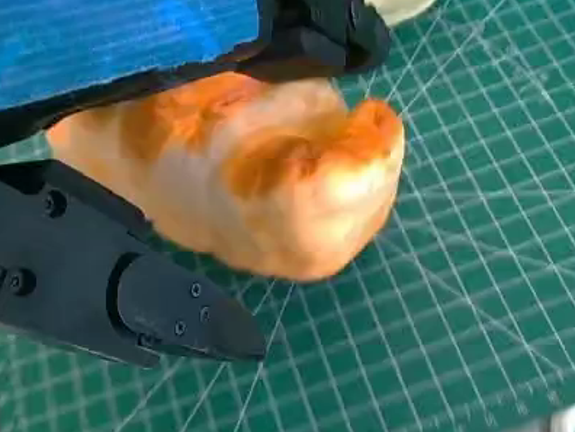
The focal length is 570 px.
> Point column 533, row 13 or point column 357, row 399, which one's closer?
Point column 357, row 399 sits closer.
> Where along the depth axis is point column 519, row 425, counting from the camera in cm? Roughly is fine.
Maybe 16cm.
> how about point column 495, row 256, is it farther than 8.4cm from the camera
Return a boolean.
true
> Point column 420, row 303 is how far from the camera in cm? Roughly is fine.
Somewhere near 18cm.
